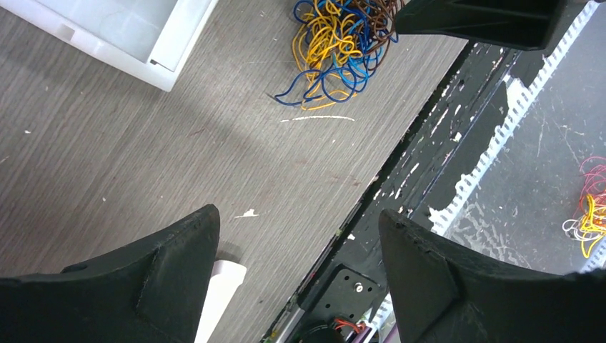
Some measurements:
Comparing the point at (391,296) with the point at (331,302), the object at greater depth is the point at (331,302).
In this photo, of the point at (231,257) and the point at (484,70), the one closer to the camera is the point at (231,257).
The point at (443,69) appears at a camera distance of 34.5 cm.
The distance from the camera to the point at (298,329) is 36.3 cm.
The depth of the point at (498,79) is 37.5 cm.
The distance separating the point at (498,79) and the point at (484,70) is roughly 2.6 cm.
